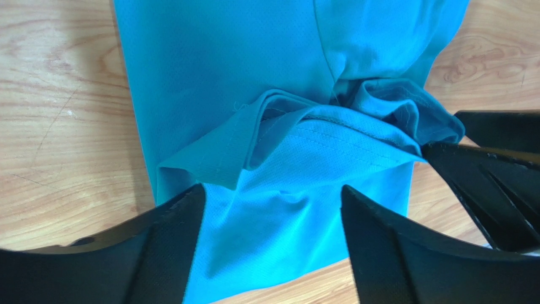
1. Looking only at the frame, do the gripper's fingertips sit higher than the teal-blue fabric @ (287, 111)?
No.
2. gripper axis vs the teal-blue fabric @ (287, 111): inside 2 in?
yes
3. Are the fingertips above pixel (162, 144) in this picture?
No.
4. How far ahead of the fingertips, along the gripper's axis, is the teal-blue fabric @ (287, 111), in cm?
The axial distance from the jaws to the teal-blue fabric @ (287, 111) is 3.9 cm.
